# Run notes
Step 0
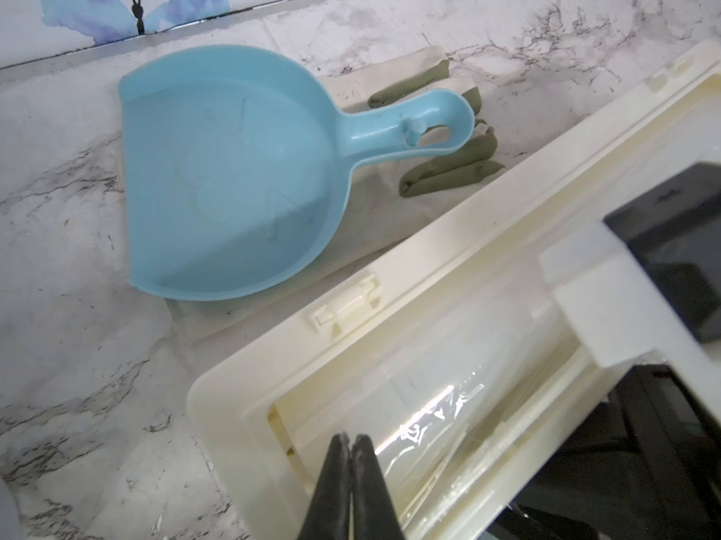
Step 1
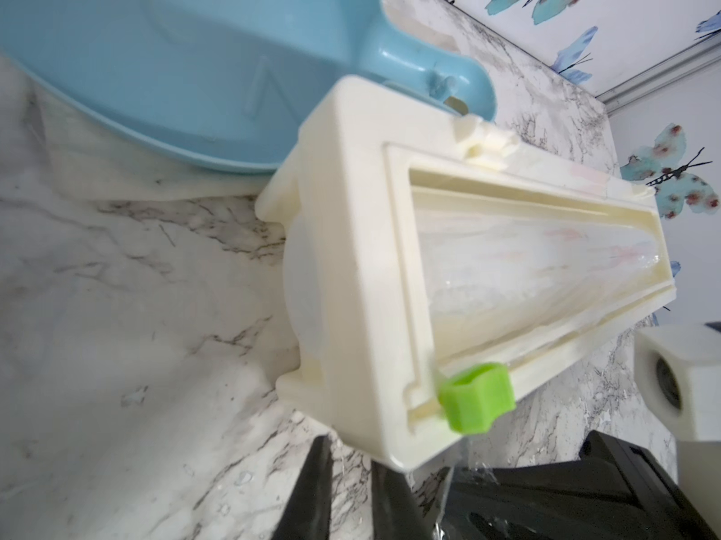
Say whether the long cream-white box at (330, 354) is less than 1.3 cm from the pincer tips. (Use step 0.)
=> No
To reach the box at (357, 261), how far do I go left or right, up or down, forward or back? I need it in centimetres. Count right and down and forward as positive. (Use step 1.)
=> 0.3, -5.9, 0.2
